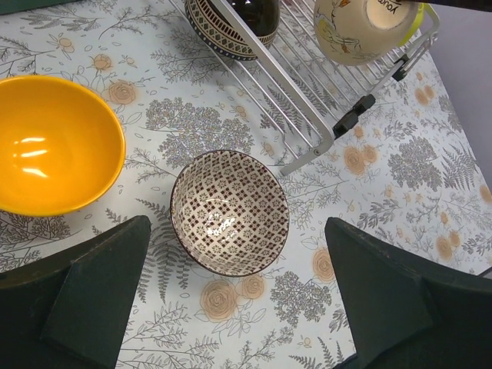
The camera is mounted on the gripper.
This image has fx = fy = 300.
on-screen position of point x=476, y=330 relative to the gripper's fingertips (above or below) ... Below
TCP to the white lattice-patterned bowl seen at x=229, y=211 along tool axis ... 10.5 cm
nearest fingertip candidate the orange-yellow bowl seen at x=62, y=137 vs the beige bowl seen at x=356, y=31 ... The orange-yellow bowl
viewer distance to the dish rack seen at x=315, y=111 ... 30.3 cm
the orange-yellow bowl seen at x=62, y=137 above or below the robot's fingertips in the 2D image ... Above
